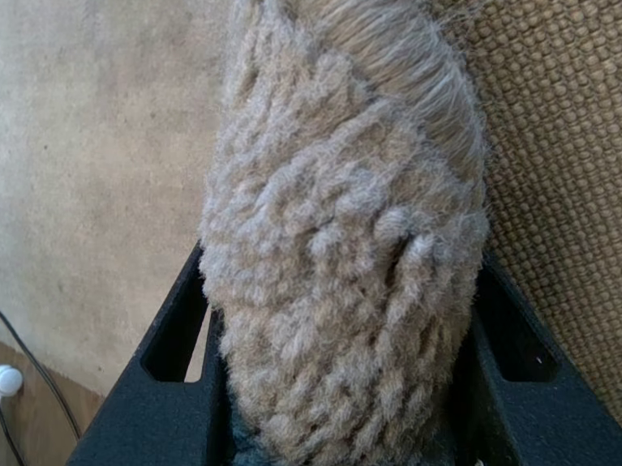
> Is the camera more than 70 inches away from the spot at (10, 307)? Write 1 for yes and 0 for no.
0
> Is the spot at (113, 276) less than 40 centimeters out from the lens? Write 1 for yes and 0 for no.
0
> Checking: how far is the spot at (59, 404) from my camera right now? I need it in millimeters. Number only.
750
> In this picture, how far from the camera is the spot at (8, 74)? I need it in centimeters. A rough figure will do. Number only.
71
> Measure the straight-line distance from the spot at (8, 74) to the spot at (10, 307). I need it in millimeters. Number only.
356
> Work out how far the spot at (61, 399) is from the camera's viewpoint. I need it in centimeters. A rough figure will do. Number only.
74
